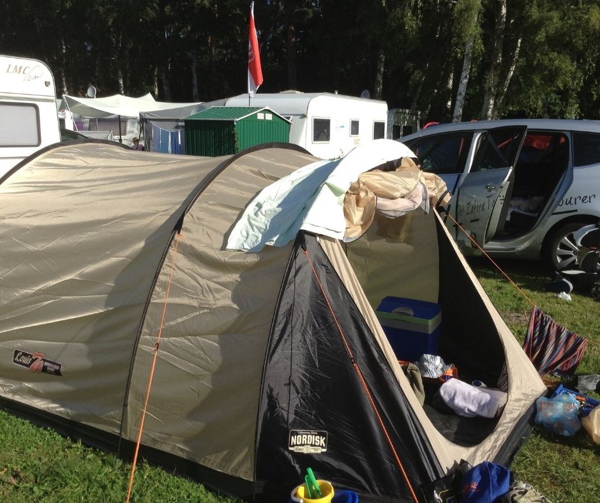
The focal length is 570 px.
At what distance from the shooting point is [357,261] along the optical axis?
17.1 ft

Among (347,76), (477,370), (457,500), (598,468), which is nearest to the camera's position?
(457,500)

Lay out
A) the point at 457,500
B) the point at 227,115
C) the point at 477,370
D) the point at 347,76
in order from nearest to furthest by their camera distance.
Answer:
the point at 457,500
the point at 477,370
the point at 227,115
the point at 347,76

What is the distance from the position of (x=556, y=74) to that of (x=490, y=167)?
29.2 feet

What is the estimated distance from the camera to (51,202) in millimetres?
4074

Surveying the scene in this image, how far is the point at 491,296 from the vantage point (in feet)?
20.9

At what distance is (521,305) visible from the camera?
6074 millimetres

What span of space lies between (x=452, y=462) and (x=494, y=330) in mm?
1525

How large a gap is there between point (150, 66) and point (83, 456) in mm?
29149

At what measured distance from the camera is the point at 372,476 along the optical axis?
292cm

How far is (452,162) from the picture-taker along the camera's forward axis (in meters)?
7.36

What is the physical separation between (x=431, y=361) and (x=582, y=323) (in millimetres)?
2310

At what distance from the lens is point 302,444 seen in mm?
2947

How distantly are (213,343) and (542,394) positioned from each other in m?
2.35

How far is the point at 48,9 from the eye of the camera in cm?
2964

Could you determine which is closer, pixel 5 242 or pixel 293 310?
pixel 293 310

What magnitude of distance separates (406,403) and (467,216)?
4.28 m

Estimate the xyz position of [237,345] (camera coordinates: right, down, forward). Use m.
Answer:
(-0.34, 0.51, 3.10)

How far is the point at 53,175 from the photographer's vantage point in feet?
14.2

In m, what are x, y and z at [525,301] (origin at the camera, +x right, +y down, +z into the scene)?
(2.43, 0.54, 6.17)

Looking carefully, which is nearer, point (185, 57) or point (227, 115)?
point (227, 115)

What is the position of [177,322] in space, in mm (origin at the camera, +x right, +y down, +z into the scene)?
(-704, 406, 3289)

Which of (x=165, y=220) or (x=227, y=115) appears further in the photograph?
(x=227, y=115)
